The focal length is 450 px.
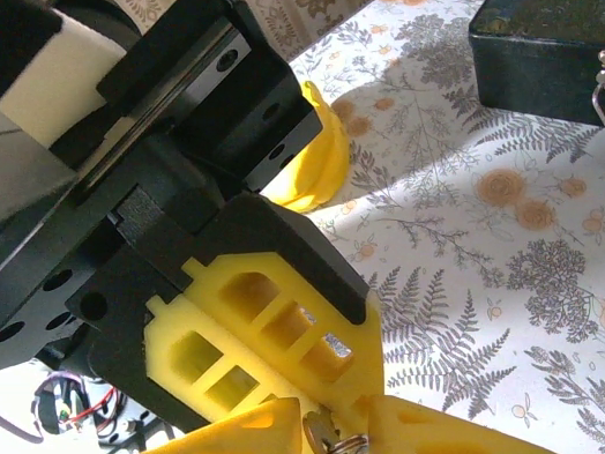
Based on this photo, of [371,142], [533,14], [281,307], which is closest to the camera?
[281,307]

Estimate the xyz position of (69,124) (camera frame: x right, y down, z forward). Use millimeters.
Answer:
(-48, -21, 96)

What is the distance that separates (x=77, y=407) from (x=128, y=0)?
1.556ft

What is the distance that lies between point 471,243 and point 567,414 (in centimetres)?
14.7

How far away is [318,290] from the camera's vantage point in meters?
0.10

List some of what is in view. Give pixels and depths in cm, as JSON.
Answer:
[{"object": "key", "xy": [323, 434], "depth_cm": 10.3}, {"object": "counter", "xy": [510, 282], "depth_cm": 34.1}, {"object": "dark blue box", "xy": [557, 38], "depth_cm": 34.1}]

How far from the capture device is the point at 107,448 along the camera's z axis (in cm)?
41.8

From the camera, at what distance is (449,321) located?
346 millimetres

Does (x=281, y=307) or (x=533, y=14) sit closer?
(x=281, y=307)

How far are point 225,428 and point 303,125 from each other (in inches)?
3.58

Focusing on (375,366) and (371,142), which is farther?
(371,142)

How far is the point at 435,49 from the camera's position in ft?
1.71

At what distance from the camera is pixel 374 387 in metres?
0.10

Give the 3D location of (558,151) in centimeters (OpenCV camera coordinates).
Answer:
(22.5, -6.6, 38.4)

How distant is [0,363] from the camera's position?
107 mm

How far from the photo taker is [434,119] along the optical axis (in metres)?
0.46

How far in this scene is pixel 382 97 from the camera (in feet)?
1.69

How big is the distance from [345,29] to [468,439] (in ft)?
2.05
